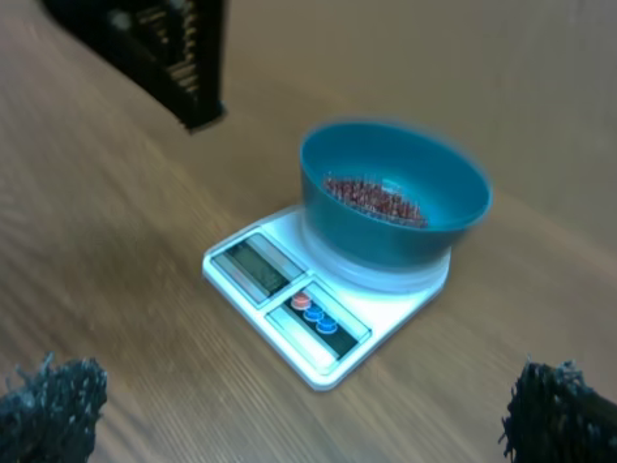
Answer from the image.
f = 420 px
The estimated depth of the surface at [317, 281] from the camera is 0.356 metres.
Between the surface at [435, 142] and the surface at [277, 50], the distance is 0.550 metres.
The depth of the surface at [201, 274] minus the depth of the surface at [68, 415] comes out to 0.287 metres.
Relative to the camera, the surface at [435, 142] sits at a depth of 0.415 metres.
The distance separating the surface at [68, 415] and the surface at [317, 281] is roughly 0.280 metres.
Going straight from the surface at [105, 254] to the surface at [347, 432] covers 0.247 metres.
The surface at [277, 50] sits 0.850 metres from the camera.
The distance between the lens and the surface at [347, 432] is 0.284 metres.
